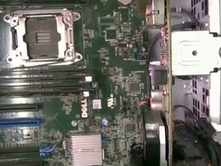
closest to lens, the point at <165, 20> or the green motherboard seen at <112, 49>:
The point at <165, 20>
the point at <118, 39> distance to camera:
361 mm
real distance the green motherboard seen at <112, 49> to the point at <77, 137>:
133 mm
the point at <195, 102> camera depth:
350 mm
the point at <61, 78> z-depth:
367 mm
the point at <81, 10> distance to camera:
360 mm
